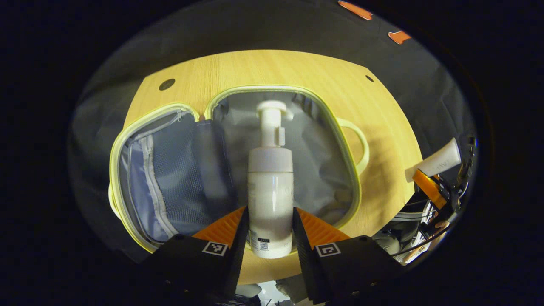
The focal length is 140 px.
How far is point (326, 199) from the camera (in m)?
0.24
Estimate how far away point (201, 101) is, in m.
0.27
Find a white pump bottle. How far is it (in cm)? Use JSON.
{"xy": [270, 186], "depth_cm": 11.7}
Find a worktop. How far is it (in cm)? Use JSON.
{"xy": [382, 127], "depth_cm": 37.1}
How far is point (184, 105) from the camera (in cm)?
18.6
